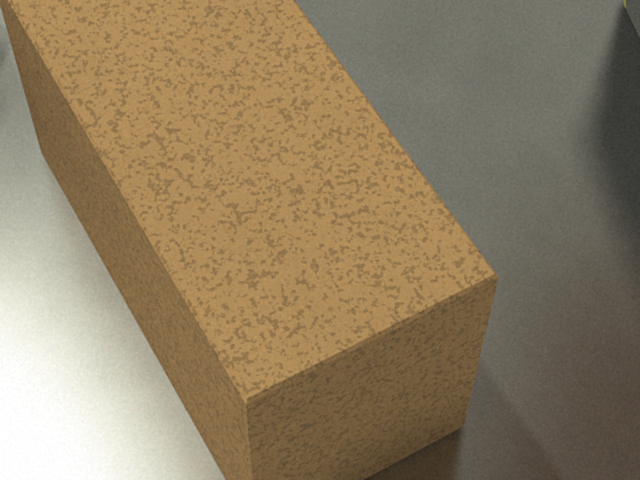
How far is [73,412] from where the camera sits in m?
0.383

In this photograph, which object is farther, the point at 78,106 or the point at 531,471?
the point at 531,471

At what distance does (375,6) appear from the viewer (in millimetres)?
463

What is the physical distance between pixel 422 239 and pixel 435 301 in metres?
0.017

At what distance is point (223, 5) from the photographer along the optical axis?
353 millimetres

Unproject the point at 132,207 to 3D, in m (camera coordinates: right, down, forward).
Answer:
(-0.044, -0.008, 0.320)

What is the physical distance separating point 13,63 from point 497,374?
0.188 m

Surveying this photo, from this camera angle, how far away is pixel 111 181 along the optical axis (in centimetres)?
32.9

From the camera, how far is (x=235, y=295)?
12.11 inches

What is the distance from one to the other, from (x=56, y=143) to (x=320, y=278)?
0.113 m

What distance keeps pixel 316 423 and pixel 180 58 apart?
0.319 ft

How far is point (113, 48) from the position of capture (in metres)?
0.345

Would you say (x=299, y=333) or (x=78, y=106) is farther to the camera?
(x=78, y=106)

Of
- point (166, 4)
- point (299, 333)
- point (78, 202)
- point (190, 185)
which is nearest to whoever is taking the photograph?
point (299, 333)

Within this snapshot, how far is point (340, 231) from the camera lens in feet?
1.040

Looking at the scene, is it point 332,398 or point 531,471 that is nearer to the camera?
point 332,398

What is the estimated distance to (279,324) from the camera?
30.4 centimetres

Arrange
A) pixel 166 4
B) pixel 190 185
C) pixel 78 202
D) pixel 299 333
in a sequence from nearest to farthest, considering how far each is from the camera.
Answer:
1. pixel 299 333
2. pixel 190 185
3. pixel 166 4
4. pixel 78 202

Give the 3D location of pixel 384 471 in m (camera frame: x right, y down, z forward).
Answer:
(0.018, 0.063, 0.374)

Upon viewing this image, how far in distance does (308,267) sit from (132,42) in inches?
3.14

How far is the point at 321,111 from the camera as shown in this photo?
33.5 cm

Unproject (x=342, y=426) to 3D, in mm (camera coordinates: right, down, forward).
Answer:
(5, 45, 333)
